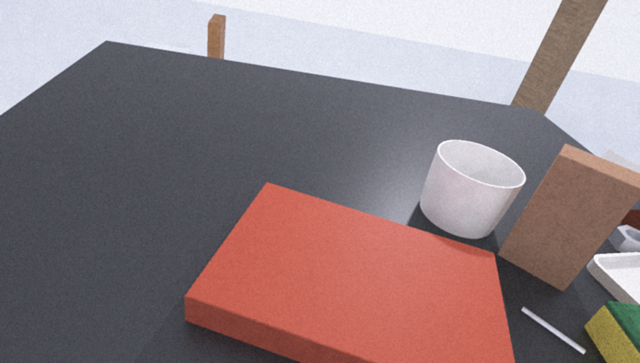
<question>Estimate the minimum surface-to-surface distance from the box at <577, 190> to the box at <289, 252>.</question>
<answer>~1.7 in.</answer>
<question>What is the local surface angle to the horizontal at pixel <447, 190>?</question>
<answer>~88 deg.</answer>
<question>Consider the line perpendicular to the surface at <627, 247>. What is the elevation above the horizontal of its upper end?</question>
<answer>~0 deg.</answer>
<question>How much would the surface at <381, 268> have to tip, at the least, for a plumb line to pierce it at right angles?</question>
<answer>~0 deg.</answer>
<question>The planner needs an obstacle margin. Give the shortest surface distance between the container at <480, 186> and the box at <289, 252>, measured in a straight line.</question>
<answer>~1.9 in.</answer>
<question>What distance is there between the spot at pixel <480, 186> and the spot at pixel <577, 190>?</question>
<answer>~3.4 in.</answer>
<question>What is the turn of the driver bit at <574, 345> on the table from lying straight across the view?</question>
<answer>~45 deg.</answer>
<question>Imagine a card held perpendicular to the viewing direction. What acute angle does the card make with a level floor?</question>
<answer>~57 deg.</answer>
